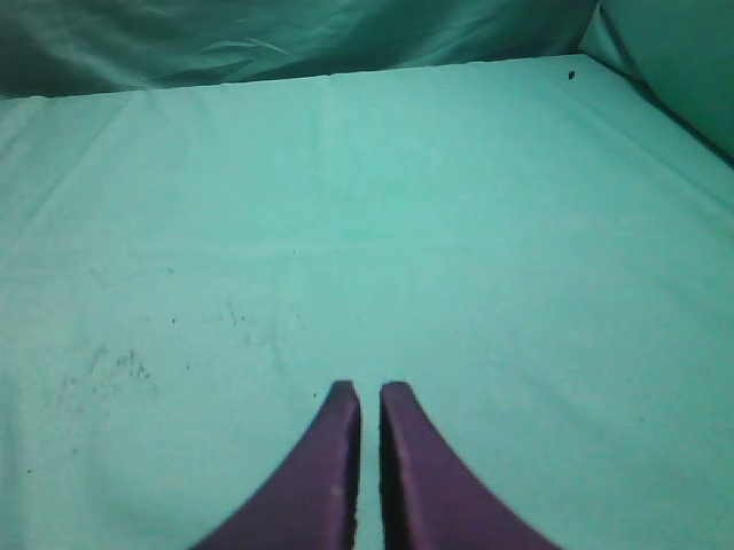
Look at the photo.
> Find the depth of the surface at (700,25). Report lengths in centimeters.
Looks like 49.4 centimeters.
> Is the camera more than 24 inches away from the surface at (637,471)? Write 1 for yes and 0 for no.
0
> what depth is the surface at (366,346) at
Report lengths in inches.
I'd estimate 12.8 inches.
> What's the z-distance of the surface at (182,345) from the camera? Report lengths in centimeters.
Roughly 33.8 centimeters.
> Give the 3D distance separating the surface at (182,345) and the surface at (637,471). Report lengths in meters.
About 0.250 meters, straight-line.
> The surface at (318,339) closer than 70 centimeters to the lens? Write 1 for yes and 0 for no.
1
